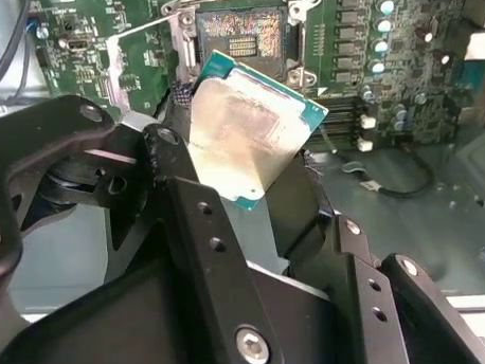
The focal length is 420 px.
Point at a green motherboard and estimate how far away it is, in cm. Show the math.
Position in the image: (342, 5)
Edges: (32, 30), (480, 30)
Apparent size = 480 - 32 = 448 px
Actual size ≈ 28.6 cm
Distance = focal length * actual size / apparent size = 420 * 28.6 / 448 = 26.8 cm
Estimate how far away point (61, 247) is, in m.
0.273
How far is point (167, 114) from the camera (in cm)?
13.6
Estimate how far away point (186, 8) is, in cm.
26.8
